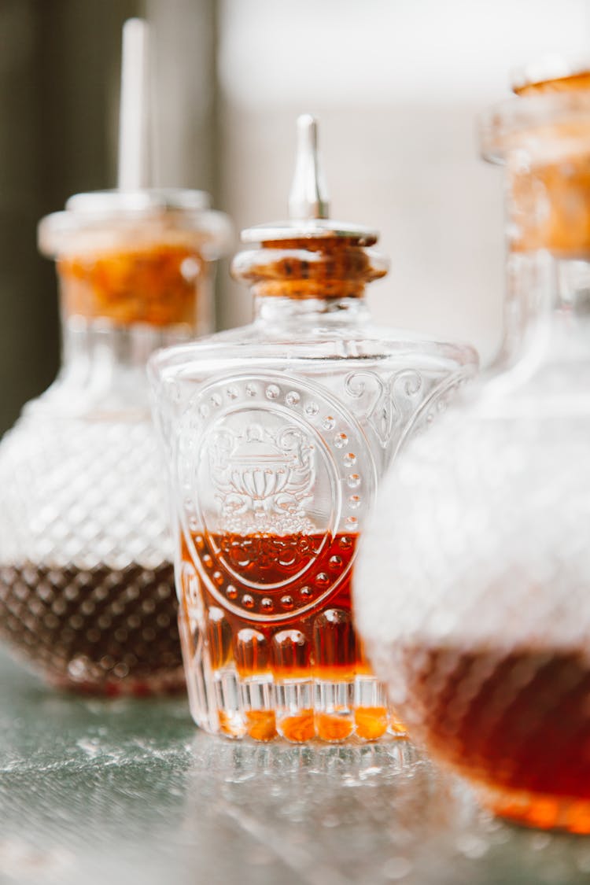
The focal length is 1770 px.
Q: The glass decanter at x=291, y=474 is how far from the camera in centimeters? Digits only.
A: 39.8
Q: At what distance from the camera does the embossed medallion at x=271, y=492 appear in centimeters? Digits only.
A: 39.8
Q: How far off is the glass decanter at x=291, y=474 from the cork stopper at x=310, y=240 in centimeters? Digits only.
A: 5.5
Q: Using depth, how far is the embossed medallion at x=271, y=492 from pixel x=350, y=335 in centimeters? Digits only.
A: 4.1
